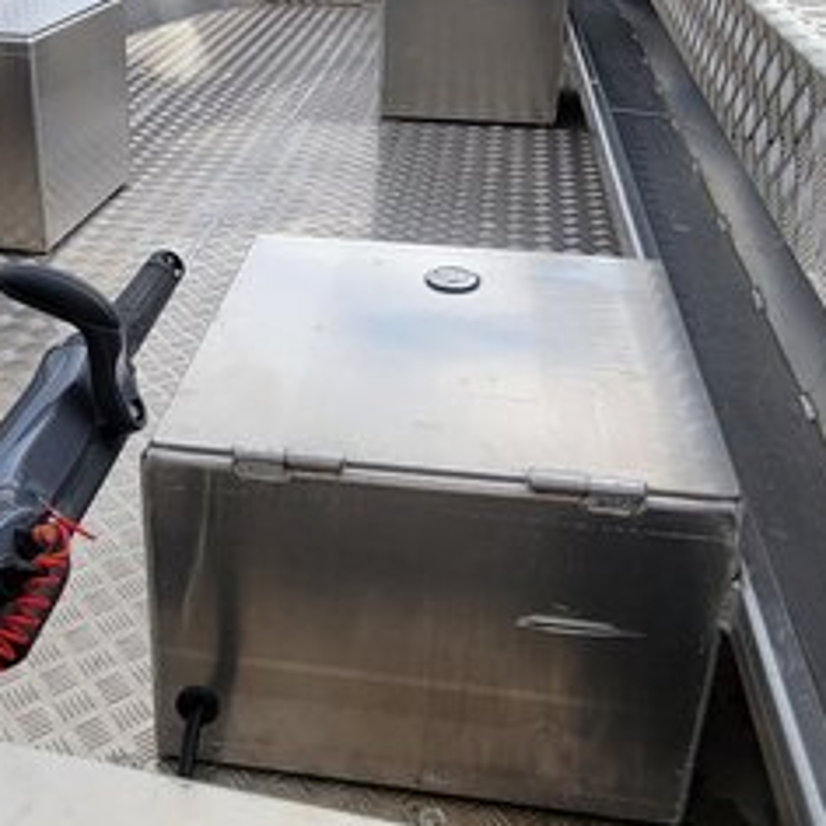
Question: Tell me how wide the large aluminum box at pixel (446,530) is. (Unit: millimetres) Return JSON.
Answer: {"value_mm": 611}

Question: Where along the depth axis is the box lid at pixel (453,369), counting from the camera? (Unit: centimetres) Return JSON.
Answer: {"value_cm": 163.9}

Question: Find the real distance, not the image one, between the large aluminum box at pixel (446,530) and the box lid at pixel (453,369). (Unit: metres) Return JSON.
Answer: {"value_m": 0.225}

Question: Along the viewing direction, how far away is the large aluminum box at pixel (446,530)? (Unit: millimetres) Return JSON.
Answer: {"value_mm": 1480}

